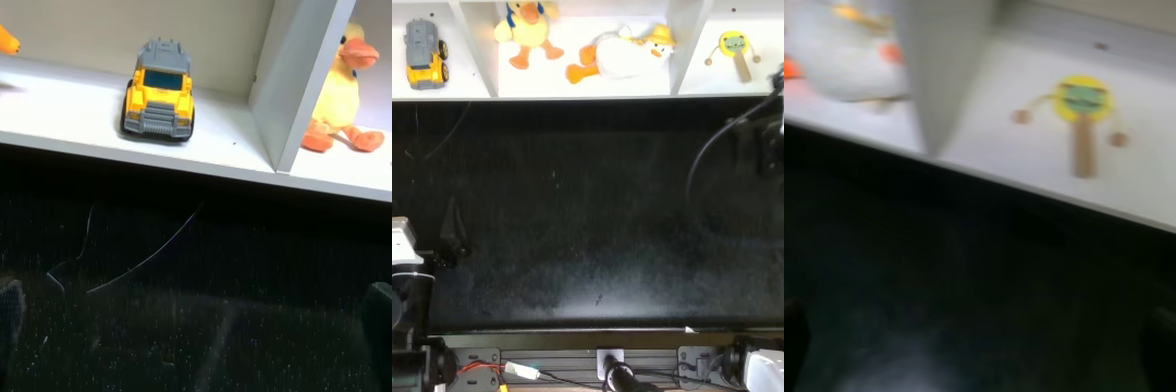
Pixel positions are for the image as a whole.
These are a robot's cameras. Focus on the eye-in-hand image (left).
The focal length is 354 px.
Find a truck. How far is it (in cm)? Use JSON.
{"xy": [160, 89], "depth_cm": 30.8}
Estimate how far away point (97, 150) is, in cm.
29.9
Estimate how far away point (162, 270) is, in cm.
31.1
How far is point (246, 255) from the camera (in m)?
0.345
